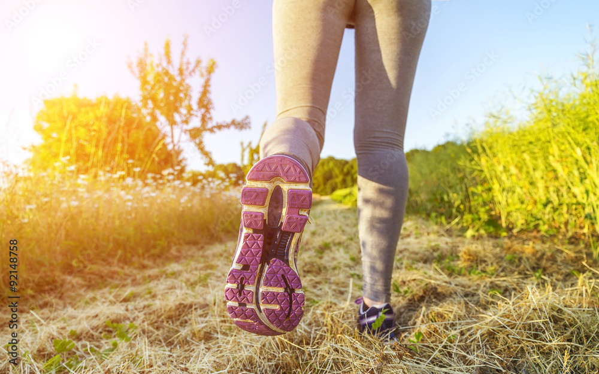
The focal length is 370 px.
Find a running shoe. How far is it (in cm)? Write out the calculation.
Position in the image: (269, 248)
Edge pixels: (259, 334), (280, 154)
Apparent size = √((280 - 259)² + (334 - 154)²) = 181 px
True size ≈ 26.0 cm
Distance = focal length × true size / apparent size = 370 × 26.0 / 181 = 53.1 cm
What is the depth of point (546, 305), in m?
0.629
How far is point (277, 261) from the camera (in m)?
0.528
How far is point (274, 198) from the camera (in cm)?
54.1
